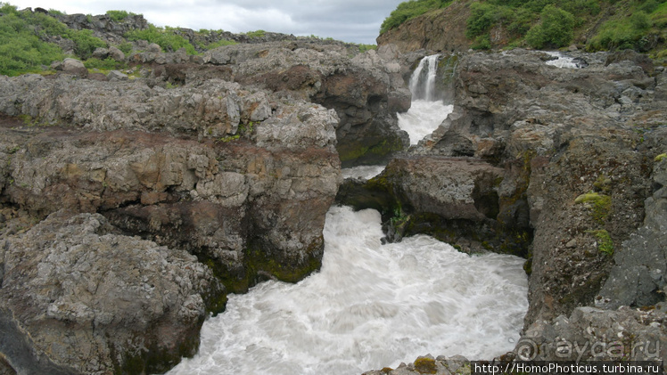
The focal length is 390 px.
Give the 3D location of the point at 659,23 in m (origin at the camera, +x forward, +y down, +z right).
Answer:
(35.47, -14.92, 29.64)

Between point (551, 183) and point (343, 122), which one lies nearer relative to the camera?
point (551, 183)

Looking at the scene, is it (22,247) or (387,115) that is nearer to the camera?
(22,247)

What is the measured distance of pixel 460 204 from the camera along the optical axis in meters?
16.9

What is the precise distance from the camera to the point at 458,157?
65.8ft

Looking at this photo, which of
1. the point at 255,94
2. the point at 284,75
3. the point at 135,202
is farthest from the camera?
the point at 284,75

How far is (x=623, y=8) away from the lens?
4553cm

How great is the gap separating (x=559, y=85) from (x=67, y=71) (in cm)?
3210

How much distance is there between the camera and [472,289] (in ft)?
46.3

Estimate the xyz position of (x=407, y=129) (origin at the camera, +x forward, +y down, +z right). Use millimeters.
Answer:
(31219, -4640, 5960)

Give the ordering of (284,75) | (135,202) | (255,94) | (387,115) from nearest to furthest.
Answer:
(135,202) < (255,94) < (284,75) < (387,115)

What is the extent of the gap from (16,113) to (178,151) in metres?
9.68

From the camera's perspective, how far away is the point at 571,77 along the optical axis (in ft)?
76.7

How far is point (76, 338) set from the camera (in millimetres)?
9656

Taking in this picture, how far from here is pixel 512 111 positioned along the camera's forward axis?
67.4 feet

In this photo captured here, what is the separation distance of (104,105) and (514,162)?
16.8 meters

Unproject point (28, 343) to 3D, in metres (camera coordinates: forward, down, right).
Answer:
(9.23, 3.69, -7.23)

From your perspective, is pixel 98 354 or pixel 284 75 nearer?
pixel 98 354

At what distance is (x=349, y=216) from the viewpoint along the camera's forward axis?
19.1 m

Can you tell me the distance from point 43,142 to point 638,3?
56.3m

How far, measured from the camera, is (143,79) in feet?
71.9

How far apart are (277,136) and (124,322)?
8048 millimetres

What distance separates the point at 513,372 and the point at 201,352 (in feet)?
27.2
